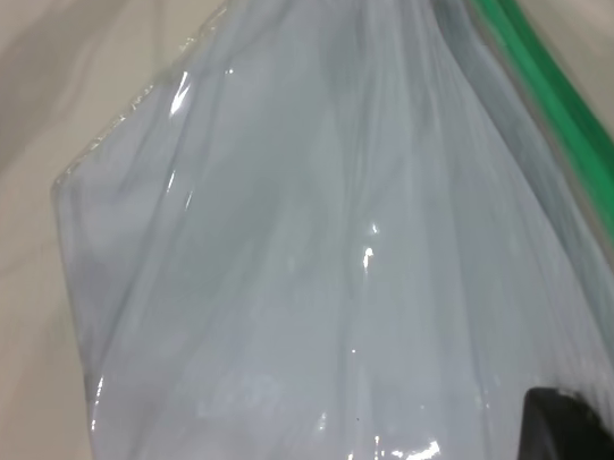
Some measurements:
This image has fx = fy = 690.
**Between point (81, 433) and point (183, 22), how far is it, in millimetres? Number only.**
204

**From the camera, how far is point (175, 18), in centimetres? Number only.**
36.1

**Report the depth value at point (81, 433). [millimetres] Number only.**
290

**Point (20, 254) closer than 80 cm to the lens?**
yes

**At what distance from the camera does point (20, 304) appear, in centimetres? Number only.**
35.3

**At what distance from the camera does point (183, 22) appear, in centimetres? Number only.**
35.5

